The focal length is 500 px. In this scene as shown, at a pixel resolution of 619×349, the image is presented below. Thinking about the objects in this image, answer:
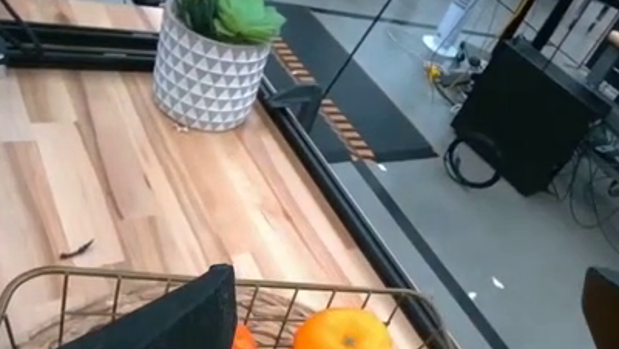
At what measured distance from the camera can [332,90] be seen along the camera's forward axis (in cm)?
260.8

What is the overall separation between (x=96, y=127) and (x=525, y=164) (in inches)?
87.81

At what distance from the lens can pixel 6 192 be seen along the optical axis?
19.75 inches

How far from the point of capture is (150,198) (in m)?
0.554

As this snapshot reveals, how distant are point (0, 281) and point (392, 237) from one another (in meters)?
1.581

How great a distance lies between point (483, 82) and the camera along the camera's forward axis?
248.9 centimetres

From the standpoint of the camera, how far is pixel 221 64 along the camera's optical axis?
1.996 ft

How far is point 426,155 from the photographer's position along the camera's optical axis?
2451 millimetres

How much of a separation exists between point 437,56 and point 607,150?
1.320 m

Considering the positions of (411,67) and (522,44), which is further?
(411,67)

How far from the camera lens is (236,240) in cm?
54.7

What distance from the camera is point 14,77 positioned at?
625 millimetres

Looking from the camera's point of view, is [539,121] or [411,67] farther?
[411,67]

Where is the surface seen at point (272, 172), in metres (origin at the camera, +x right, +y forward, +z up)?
(-0.045, 0.652, 0.002)

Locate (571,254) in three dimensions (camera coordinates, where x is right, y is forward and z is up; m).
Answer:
(1.242, 2.224, -0.374)

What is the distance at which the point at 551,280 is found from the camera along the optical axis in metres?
2.024

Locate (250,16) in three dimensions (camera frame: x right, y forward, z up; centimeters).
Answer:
(-6.6, 60.7, 18.4)

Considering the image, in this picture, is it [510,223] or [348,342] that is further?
[510,223]

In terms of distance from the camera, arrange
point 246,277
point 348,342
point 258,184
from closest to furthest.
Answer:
1. point 348,342
2. point 246,277
3. point 258,184

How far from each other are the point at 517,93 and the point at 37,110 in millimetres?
2230

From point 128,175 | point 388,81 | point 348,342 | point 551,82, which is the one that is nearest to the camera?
point 348,342

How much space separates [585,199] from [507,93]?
2.778 feet

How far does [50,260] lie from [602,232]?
2.689 metres
